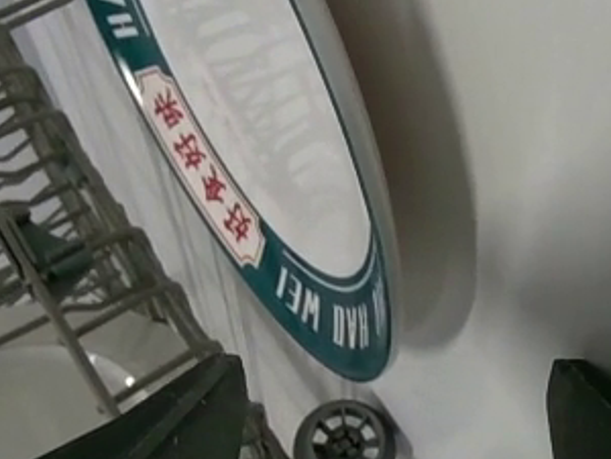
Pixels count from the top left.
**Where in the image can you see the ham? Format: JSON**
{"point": null}

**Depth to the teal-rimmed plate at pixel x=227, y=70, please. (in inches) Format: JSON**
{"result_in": 9.0}

